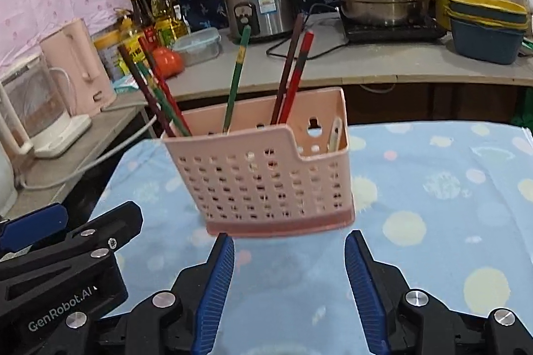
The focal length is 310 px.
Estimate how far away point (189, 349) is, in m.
0.062
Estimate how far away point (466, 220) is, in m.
0.314
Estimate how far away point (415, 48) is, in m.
0.702
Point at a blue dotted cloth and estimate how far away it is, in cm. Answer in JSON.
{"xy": [461, 204], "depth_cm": 33.4}
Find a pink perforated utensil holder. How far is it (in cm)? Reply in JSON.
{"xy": [258, 180], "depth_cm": 30.9}
